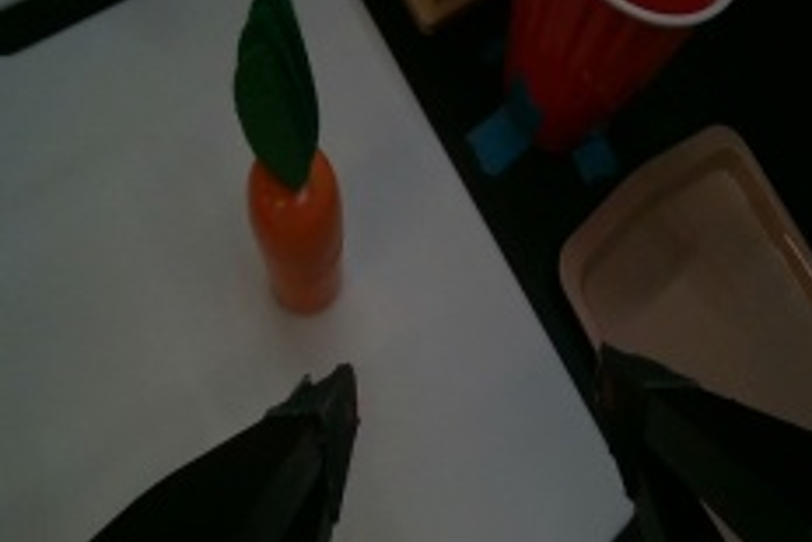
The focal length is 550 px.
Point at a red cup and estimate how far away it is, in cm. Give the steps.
Pixel: (579, 50)
Opposite edges: (515, 0), (692, 29)
Size in the image = √((692 - 515)² + (29 - 0)²) = 179 px
Physical size ≈ 8.7 cm
Distance from the camera = focal length × physical size / size in the image = 550 × 8.7 / 179 = 26.7 cm
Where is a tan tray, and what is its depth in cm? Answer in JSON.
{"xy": [694, 264], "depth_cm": 33.2}
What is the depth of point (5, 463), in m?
0.238
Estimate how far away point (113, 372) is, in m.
0.256
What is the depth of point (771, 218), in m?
0.343
